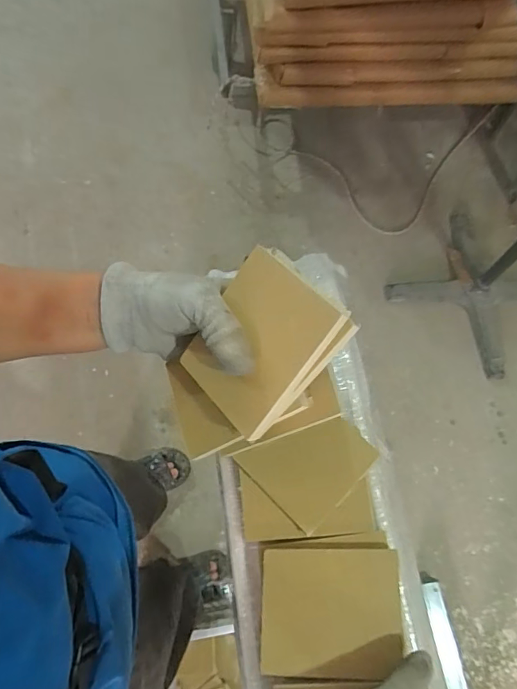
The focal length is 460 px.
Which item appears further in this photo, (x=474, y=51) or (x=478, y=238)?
(x=478, y=238)

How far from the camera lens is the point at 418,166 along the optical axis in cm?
153.0

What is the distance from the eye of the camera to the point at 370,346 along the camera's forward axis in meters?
1.349

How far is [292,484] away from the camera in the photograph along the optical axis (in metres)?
0.356

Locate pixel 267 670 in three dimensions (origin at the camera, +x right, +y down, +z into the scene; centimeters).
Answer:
(0.6, 22.3, 31.6)

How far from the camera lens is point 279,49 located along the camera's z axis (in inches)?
47.56

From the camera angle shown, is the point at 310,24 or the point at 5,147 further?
the point at 5,147

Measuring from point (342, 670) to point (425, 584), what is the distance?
0.947 meters

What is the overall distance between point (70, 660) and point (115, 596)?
68 millimetres

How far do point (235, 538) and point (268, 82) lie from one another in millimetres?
1299

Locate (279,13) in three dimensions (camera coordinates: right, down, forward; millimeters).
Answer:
(51, -804, 1118)

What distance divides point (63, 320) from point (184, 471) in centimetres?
97.0

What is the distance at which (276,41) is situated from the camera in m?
1.190

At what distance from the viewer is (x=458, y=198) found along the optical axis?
1493mm

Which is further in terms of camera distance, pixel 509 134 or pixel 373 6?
pixel 509 134

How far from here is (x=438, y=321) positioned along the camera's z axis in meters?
1.343

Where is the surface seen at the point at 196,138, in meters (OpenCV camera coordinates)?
(-0.205, -0.679, 1.523)

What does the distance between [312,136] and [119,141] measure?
25.48 inches

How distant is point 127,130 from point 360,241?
85.9cm

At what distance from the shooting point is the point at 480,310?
4.364 ft

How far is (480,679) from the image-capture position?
1.079m
